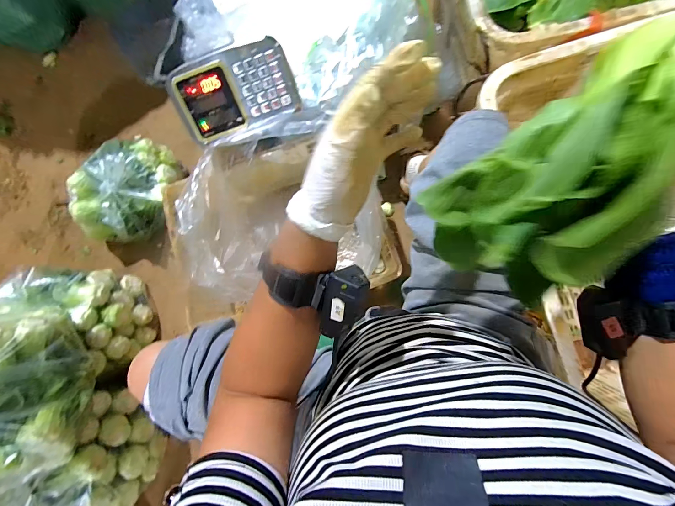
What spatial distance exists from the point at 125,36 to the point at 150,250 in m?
0.72

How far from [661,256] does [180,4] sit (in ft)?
3.35

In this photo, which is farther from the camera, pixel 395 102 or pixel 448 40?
pixel 448 40

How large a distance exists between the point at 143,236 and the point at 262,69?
0.59 m

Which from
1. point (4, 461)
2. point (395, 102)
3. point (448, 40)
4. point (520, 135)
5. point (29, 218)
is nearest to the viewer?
point (520, 135)

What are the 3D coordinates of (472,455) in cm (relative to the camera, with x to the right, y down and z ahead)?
(8.9, 13.4, 20.9)

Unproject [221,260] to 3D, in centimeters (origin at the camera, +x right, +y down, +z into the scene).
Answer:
(-20.7, 1.3, 56.1)

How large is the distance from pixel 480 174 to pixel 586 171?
0.07m

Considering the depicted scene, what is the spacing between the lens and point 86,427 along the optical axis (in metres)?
0.73

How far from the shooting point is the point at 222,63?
0.59 meters

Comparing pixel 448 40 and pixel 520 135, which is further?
pixel 448 40

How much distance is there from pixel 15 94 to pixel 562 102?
64.57 inches

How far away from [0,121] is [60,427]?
3.690 ft

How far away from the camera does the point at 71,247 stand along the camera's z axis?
102.1cm

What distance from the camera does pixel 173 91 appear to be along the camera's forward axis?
606mm

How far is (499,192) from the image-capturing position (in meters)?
0.24

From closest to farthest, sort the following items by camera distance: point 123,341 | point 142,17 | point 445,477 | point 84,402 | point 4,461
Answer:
point 445,477 < point 4,461 < point 84,402 < point 123,341 < point 142,17

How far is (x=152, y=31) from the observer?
104.1 cm

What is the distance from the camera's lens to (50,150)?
1.06 meters

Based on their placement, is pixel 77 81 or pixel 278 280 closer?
pixel 278 280

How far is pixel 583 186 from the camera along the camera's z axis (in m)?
0.19

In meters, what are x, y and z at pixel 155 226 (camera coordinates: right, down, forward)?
(-0.536, -0.079, 0.923)

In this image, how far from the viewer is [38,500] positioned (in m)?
0.69
